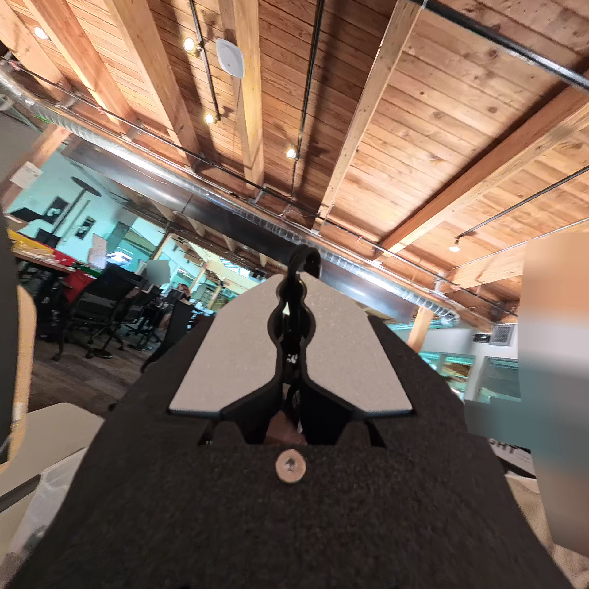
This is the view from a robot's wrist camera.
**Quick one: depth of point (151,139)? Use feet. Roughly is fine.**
15

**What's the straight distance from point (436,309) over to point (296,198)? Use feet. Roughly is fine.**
10

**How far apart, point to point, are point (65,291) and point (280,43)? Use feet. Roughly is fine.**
10

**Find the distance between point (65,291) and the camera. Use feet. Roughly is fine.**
8

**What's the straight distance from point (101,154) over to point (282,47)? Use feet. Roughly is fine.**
14

